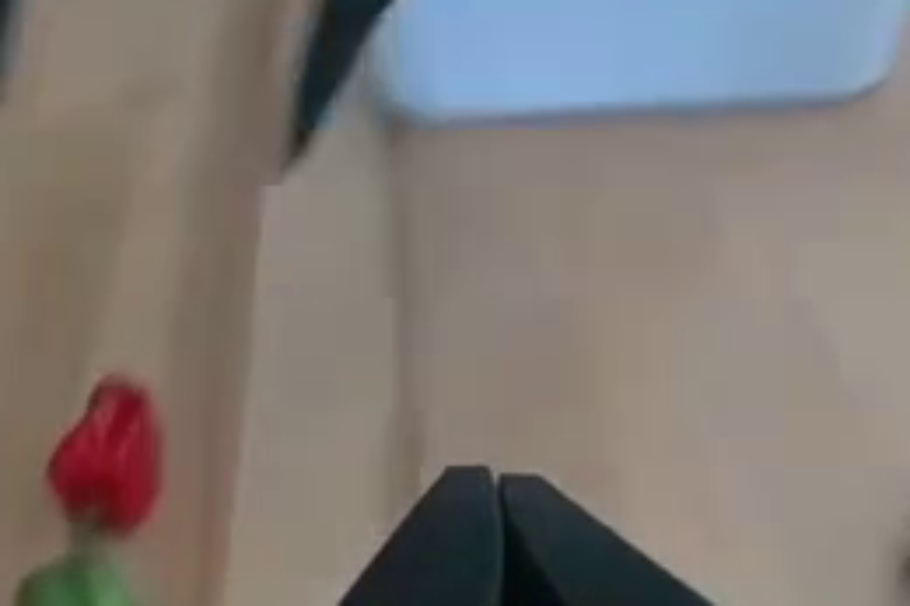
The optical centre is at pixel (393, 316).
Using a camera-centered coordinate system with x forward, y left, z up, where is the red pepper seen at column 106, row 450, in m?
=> 0.268, 0.068, -0.030
